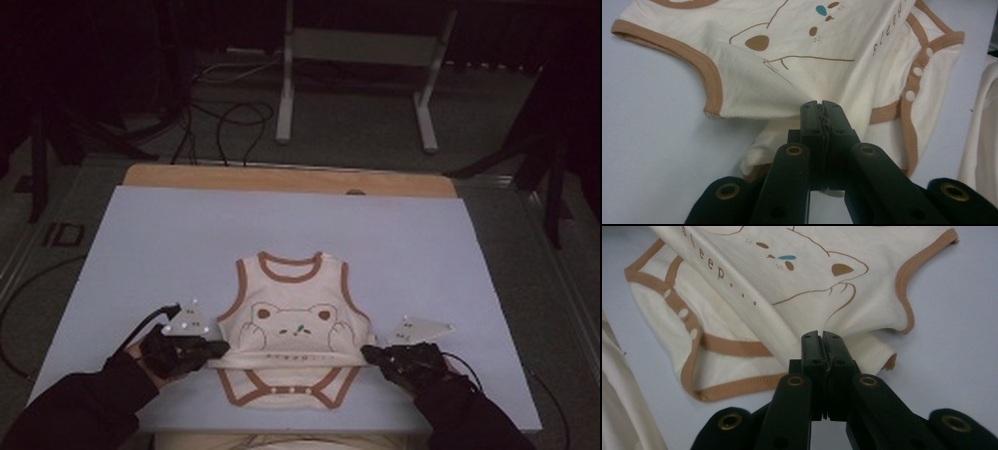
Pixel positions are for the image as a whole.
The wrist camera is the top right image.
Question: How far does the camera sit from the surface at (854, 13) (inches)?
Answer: 8.1 inches

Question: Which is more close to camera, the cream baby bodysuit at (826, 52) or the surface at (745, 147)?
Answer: The surface at (745, 147)

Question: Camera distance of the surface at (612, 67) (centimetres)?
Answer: 16.7 centimetres

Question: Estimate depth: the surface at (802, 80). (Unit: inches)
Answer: 6.5 inches

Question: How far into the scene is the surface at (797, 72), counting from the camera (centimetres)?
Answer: 17.5 centimetres

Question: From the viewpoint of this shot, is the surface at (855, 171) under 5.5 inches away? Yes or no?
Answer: Yes

